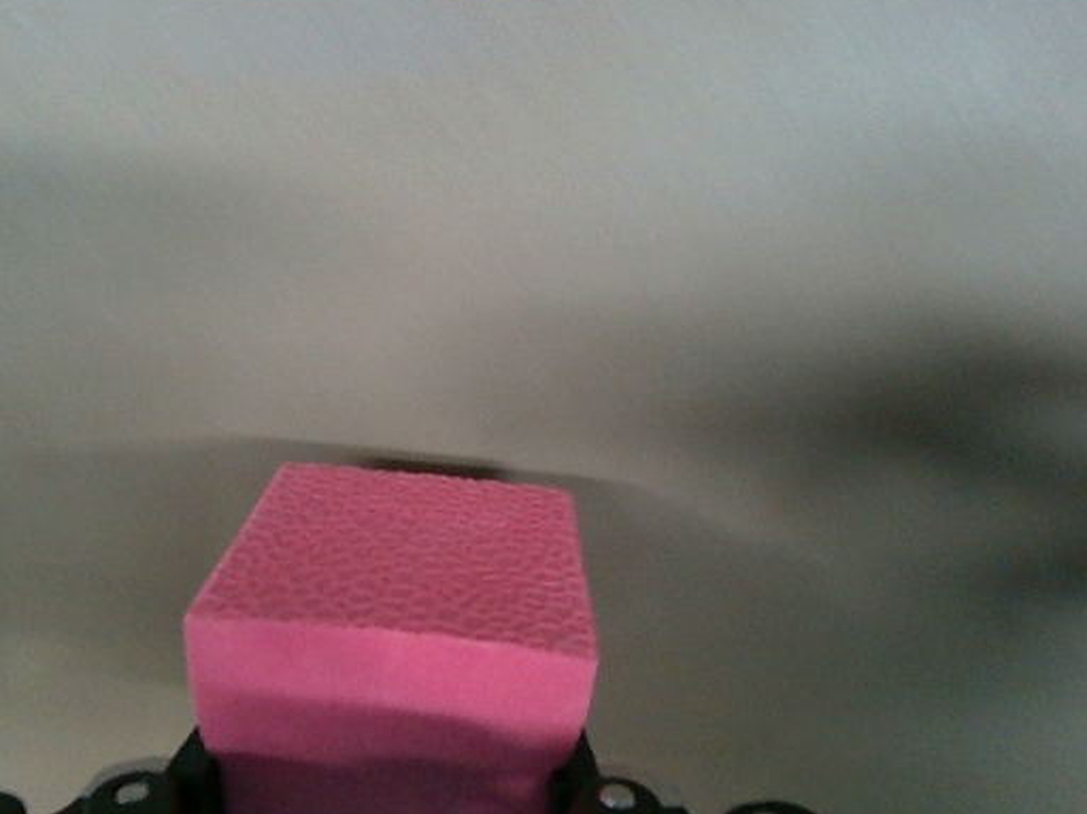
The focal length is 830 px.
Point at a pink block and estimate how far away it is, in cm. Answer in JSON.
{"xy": [392, 655], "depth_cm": 11.5}
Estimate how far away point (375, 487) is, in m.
0.157
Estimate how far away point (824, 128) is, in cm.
17.1
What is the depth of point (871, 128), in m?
0.171
